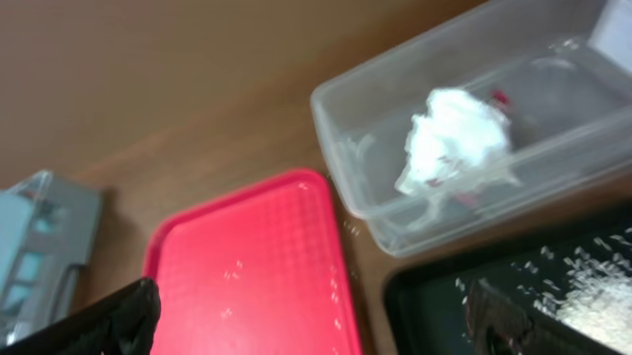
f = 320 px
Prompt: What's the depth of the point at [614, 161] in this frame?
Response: 303 millimetres

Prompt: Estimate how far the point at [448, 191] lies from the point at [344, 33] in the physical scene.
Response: 426 millimetres

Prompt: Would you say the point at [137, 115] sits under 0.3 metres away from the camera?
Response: No

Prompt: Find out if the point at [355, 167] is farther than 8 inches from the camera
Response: Yes

